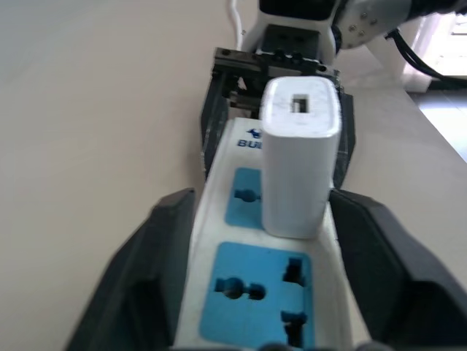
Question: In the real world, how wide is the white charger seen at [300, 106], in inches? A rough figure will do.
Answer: 1

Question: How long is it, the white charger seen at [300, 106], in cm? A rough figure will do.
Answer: 6

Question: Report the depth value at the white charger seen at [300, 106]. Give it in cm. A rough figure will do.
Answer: 10

